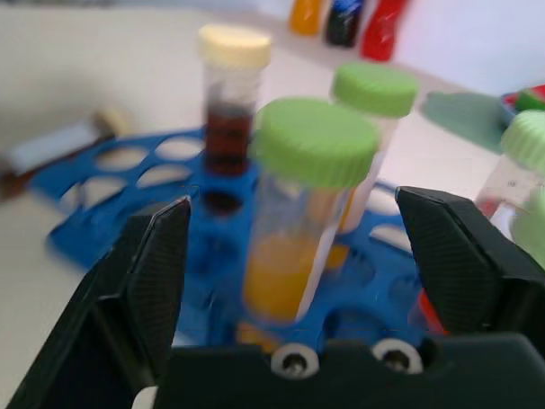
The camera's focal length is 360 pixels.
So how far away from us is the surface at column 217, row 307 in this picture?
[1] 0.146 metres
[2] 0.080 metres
1
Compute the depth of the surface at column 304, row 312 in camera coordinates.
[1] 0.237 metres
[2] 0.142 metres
2
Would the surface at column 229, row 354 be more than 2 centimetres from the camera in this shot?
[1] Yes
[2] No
1
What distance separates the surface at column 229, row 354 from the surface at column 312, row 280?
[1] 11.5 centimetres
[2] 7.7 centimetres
2
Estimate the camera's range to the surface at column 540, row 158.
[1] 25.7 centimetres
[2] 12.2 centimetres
2
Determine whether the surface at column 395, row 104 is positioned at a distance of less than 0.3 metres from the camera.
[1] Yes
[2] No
1
